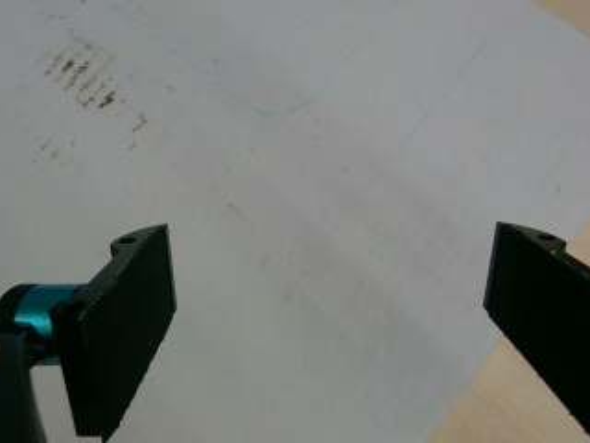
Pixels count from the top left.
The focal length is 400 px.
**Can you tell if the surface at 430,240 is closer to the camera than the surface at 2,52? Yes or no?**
yes

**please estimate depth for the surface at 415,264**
~26.1 centimeters

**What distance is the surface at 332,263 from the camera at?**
~26.2 centimeters

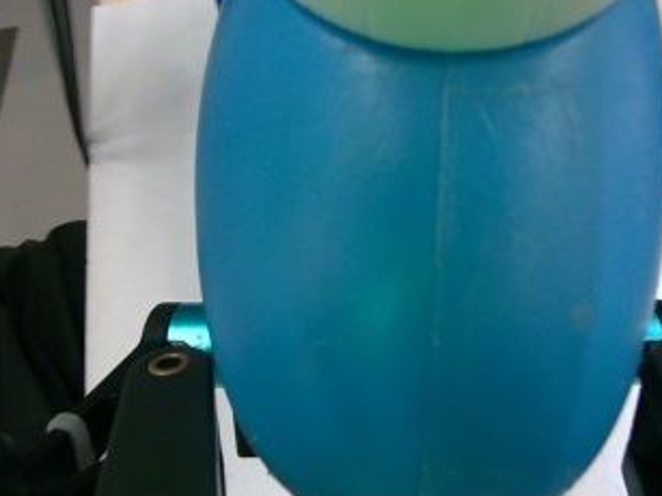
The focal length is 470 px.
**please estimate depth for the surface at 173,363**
~7.1 centimeters

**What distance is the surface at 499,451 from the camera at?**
~6.1 centimeters

